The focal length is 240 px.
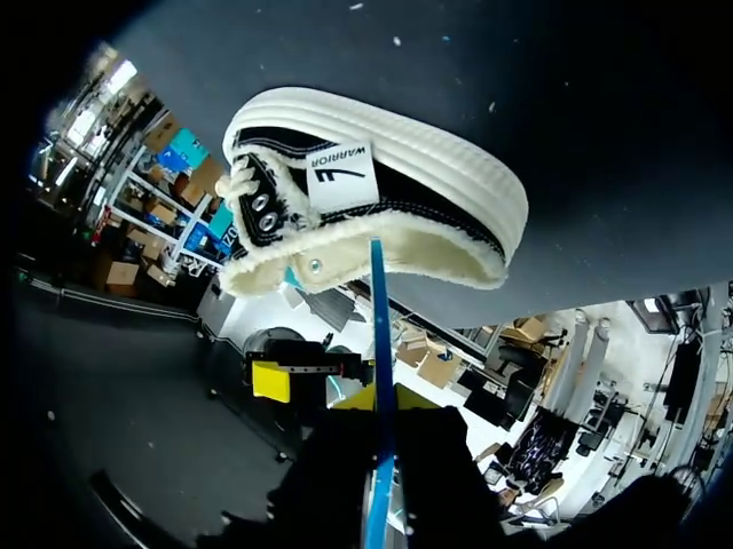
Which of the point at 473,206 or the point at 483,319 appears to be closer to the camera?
the point at 473,206

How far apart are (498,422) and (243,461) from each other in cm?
347.2

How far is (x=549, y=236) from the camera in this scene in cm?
11.9

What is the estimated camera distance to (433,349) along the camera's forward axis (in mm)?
1726

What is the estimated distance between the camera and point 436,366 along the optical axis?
1818 millimetres

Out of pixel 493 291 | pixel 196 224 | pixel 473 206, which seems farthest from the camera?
pixel 196 224

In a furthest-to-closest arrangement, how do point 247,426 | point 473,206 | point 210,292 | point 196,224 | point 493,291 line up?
point 210,292
point 247,426
point 196,224
point 493,291
point 473,206

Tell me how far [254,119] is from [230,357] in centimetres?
457.4

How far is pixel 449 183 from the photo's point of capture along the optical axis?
9.8cm

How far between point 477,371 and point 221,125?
10.313 feet

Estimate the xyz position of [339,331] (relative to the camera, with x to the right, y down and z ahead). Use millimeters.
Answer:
(-577, 531, 3231)

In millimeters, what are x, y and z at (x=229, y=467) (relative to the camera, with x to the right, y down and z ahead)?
(-2069, 2381, 2113)

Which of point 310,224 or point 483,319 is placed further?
point 483,319

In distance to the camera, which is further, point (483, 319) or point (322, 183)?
point (483, 319)

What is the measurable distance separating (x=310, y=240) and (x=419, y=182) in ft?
0.19

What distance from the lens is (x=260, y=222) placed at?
11.3 centimetres

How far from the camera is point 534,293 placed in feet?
0.64

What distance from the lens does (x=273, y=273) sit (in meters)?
0.16

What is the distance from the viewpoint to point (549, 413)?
1245mm

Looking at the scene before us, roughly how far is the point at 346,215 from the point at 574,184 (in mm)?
109

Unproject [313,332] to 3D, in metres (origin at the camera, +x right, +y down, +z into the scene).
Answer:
(-1.028, 0.600, 3.476)

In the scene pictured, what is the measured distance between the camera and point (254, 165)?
130 millimetres

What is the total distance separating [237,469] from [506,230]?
3.81 metres
